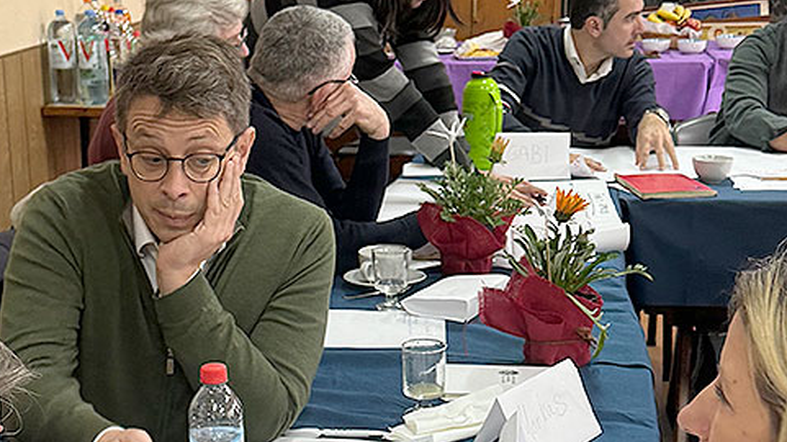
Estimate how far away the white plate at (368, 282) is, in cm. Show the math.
Edge pixels: (342, 279), (426, 277)
Physical size ~ 18.8 cm
Apparent size = sqrt((426 - 342)**2 + (279 - 277)**2) = 84 px
Focal length ~ 1350 px
Depth = focal length * physical size / apparent size = 1350 * 18.8 / 84 = 302.1 cm
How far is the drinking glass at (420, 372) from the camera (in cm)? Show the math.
Edge pixels: (423, 338), (423, 406)
Physical size ~ 11.4 cm
Apparent size = 406 - 338 = 68 px
Depth = focal length * physical size / apparent size = 1350 * 11.4 / 68 = 226.3 cm
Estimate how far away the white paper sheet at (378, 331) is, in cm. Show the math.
Edge pixels: (325, 329), (446, 333)
Physical size ~ 23.7 cm
Apparent size = sqrt((446 - 325)**2 + (333 - 329)**2) = 121 px
Depth = focal length * physical size / apparent size = 1350 * 23.7 / 121 = 264.4 cm
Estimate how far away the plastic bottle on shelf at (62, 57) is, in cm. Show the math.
Edge pixels: (59, 10), (61, 104)
Physical size ~ 38.3 cm
Apparent size = sqrt((61 - 59)**2 + (104 - 10)**2) = 94 px
Depth = focal length * physical size / apparent size = 1350 * 38.3 / 94 = 550.1 cm
